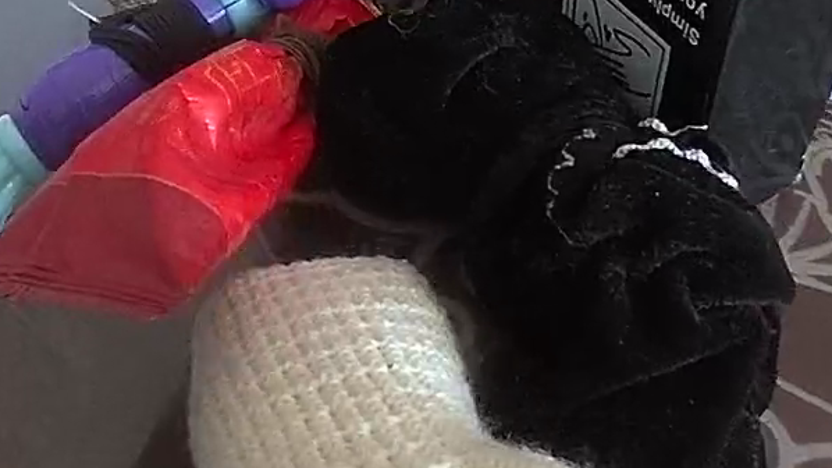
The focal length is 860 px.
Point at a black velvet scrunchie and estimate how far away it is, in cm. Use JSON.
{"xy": [621, 280], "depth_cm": 10.8}
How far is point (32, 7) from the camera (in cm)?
21.1
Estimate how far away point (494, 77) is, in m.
0.12
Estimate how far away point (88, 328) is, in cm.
15.4
